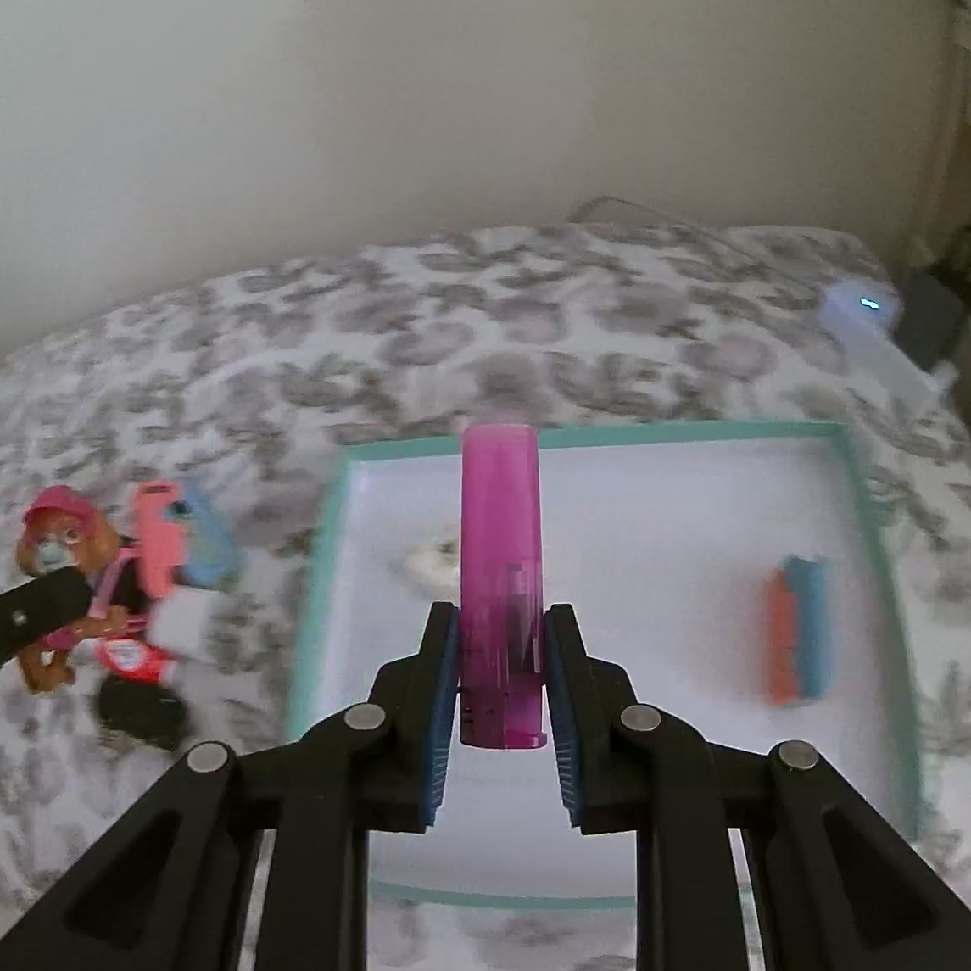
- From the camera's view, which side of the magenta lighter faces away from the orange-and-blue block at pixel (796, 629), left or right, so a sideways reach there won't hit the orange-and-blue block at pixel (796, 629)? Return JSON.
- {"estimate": "left"}
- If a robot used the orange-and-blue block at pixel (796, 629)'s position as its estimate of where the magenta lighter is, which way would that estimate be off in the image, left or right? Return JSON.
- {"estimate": "right"}
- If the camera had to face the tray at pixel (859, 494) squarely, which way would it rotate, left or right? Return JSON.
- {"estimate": "right"}
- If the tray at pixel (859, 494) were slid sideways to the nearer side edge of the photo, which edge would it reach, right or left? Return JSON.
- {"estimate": "right"}
